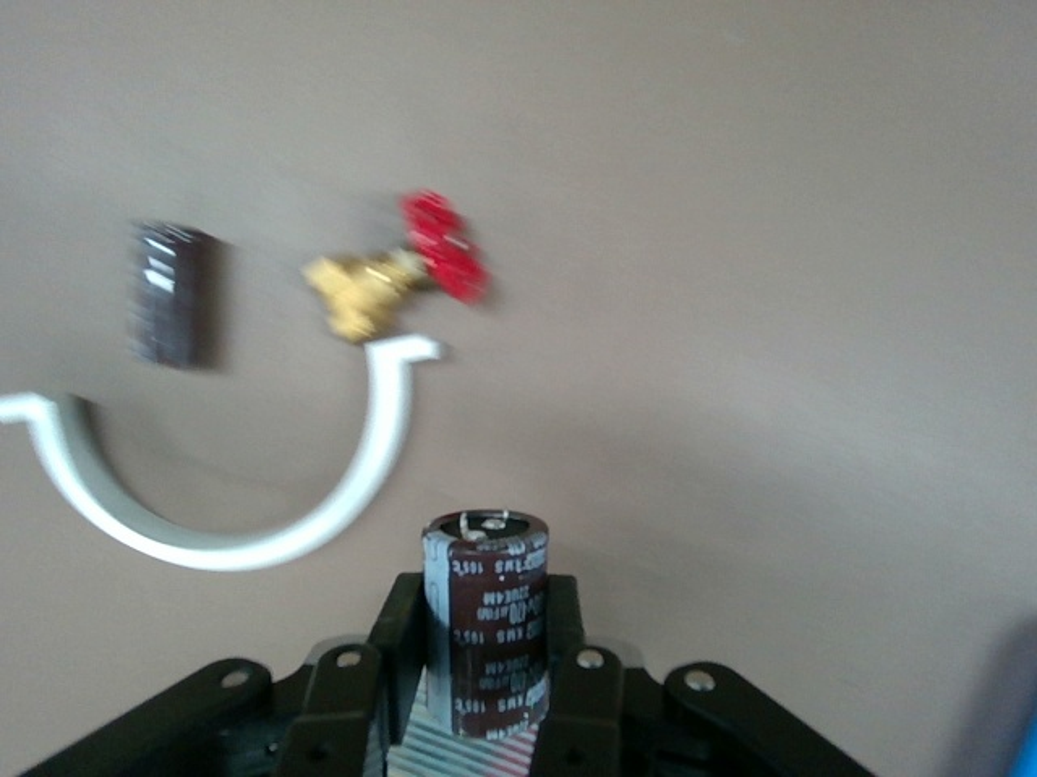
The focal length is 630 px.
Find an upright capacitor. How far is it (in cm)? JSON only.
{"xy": [486, 625], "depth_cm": 14.1}
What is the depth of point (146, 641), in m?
0.309
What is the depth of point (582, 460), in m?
0.314
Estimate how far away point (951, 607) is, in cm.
33.1
